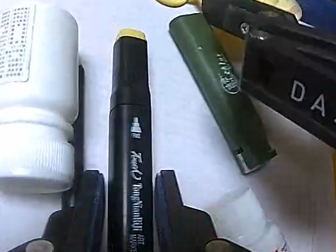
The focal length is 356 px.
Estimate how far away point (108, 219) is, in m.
0.114
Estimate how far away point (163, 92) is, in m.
0.155
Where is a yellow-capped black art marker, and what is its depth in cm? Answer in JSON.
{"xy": [129, 172], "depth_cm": 11.8}
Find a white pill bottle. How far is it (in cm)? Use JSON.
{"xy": [30, 91], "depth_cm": 10.4}
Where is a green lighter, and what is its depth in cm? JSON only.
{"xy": [220, 91], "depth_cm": 15.3}
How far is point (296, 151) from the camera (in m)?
0.168
